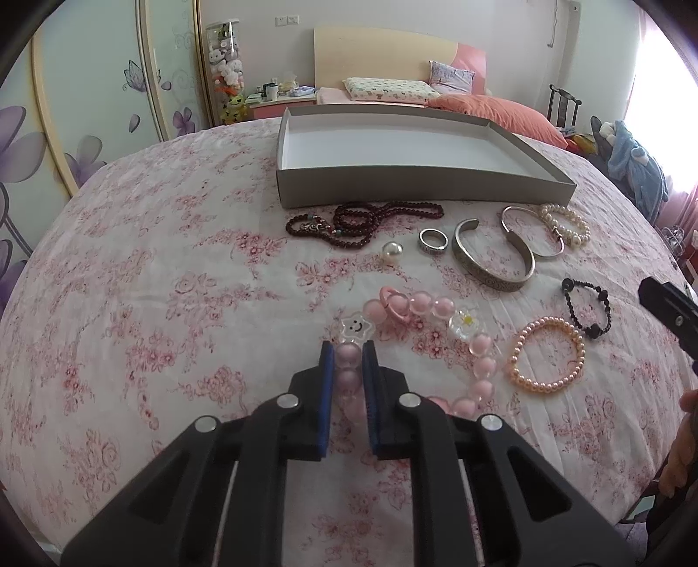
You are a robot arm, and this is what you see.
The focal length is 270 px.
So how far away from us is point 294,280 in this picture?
15.8 centimeters

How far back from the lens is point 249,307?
14.5 centimeters

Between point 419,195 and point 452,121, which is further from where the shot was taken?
point 452,121

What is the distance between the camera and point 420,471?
4.7 centimeters

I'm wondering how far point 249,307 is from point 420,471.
12.5 centimeters

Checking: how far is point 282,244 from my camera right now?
17.7 centimeters

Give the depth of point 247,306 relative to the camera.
14.6 centimeters

